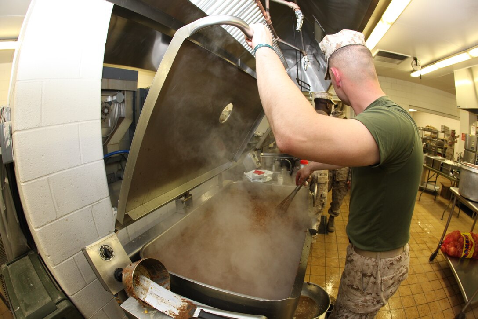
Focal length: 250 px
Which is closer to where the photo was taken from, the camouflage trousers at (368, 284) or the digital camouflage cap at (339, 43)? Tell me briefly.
The digital camouflage cap, by the look of it.

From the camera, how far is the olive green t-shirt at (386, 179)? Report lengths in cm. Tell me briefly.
About 92.6 centimeters.

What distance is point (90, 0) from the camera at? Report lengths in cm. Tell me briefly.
95.1 centimeters from the camera.

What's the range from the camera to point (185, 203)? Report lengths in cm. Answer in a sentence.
That's 140.1 centimeters.

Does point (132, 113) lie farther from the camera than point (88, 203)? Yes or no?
yes

